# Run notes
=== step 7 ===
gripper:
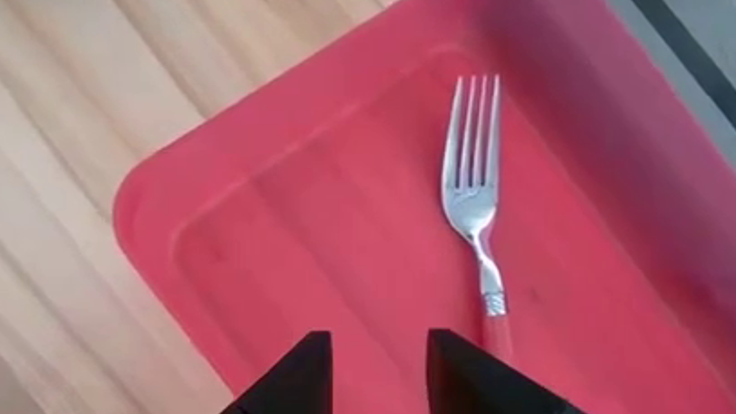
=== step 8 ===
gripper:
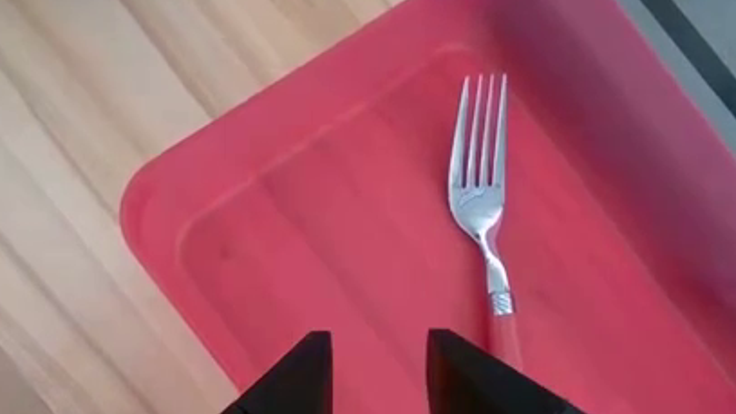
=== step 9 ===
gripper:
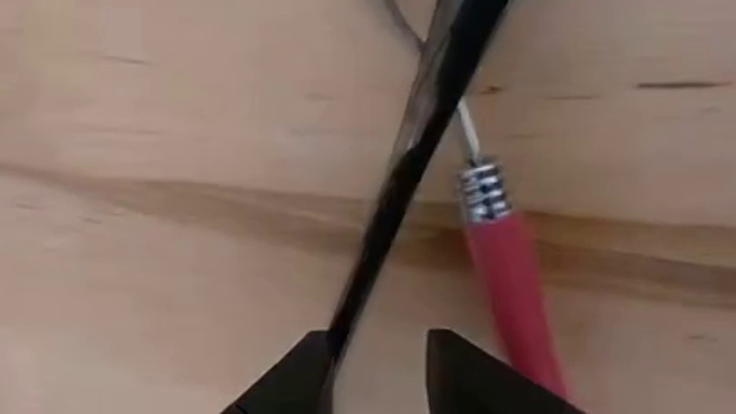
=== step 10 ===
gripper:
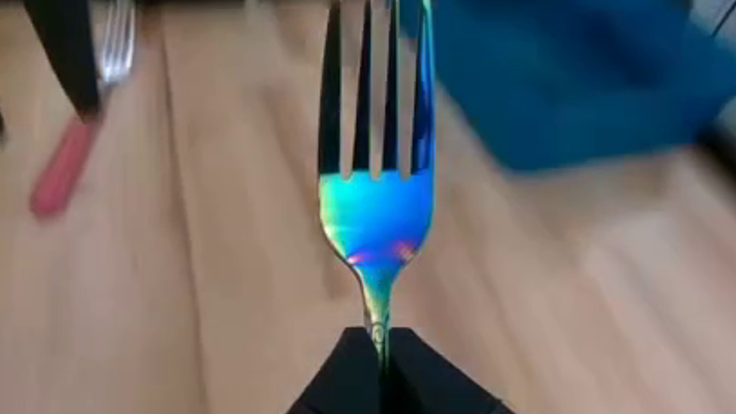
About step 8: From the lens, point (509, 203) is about 26.3 cm away.
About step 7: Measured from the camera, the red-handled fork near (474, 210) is 25.6 cm away.
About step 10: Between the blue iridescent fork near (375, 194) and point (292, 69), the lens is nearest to the blue iridescent fork near (375, 194).
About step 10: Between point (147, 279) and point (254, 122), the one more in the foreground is point (147, 279).
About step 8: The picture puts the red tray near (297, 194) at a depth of 24.2 cm.
